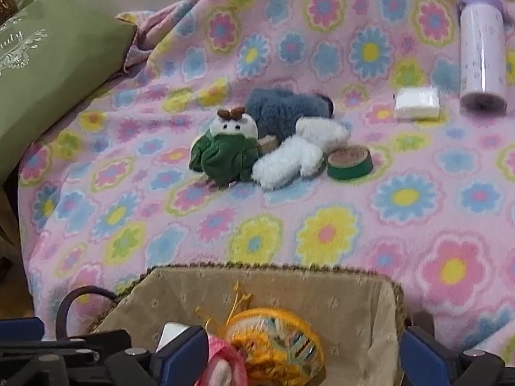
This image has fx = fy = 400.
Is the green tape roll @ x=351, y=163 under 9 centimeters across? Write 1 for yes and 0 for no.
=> 1
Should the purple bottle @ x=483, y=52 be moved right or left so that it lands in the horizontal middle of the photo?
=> left
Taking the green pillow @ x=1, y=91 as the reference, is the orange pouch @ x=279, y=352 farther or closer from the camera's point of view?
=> closer
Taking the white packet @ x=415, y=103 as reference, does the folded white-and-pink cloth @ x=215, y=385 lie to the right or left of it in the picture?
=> left
